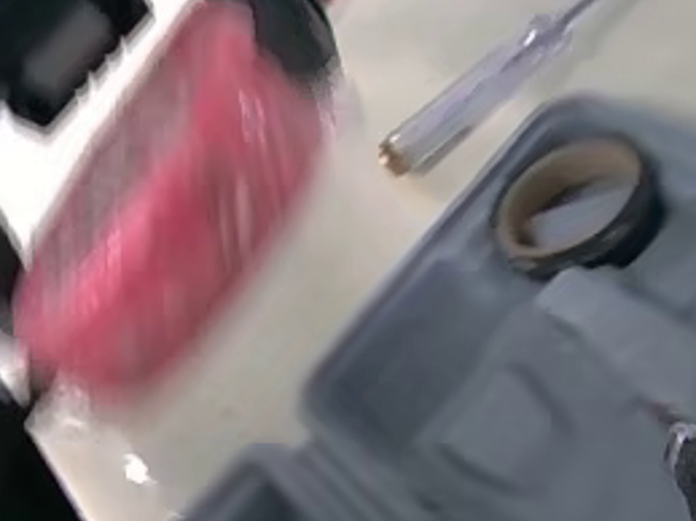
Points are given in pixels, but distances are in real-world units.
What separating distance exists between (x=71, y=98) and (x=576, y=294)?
0.127 m

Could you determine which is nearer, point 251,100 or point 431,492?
point 251,100

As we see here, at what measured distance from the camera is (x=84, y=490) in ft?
1.207

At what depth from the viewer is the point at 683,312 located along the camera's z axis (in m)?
0.249

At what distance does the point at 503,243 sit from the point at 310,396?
6.5 cm

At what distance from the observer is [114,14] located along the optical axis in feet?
0.707

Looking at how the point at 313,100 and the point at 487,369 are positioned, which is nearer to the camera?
the point at 313,100

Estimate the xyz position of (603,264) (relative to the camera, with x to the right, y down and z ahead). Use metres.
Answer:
(0.061, 0.002, 0.266)

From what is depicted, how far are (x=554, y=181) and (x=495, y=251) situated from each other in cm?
2.3

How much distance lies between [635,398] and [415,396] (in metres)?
0.060

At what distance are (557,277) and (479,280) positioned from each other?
0.084 feet

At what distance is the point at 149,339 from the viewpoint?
0.154m

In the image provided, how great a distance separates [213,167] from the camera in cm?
14.7

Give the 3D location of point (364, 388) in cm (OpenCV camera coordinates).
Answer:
(0.4, 3.4, 28.3)

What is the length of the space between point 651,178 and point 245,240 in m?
0.149

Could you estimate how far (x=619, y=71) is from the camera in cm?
32.1

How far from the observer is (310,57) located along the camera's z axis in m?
0.155

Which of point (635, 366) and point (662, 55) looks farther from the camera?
point (662, 55)

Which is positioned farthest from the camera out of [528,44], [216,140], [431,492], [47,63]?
[528,44]

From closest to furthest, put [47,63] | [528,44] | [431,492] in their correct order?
1. [47,63]
2. [431,492]
3. [528,44]

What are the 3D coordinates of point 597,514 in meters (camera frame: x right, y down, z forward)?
(0.055, 0.056, 0.235)

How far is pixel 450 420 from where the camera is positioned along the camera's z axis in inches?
10.87

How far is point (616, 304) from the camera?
0.842ft
